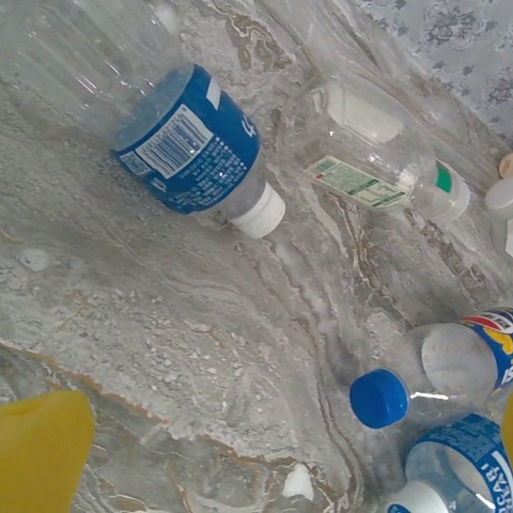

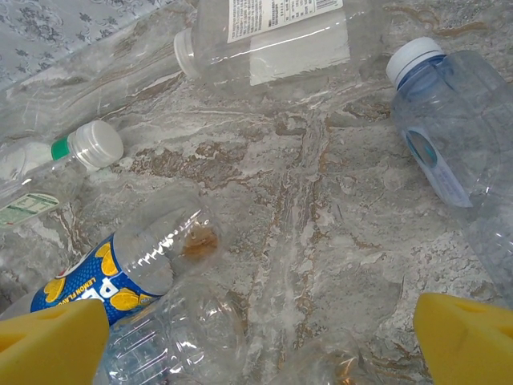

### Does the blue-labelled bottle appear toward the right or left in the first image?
Right

